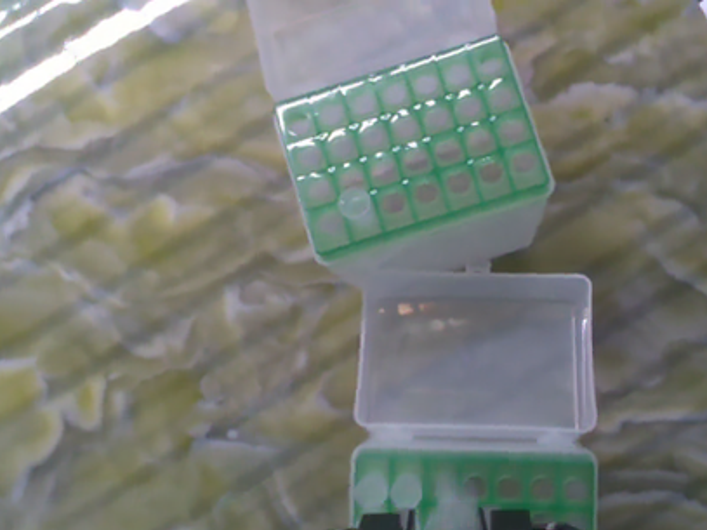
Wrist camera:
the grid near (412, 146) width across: 8 cm
